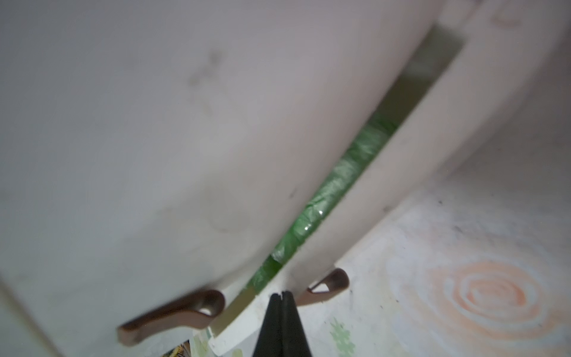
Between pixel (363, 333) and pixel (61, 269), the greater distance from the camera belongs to pixel (363, 333).
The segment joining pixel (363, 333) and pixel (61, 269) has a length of 18.4 cm.
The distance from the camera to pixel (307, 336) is 20.3 cm.
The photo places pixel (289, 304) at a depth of 8.3 cm.
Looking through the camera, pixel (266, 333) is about 6.9 cm away.
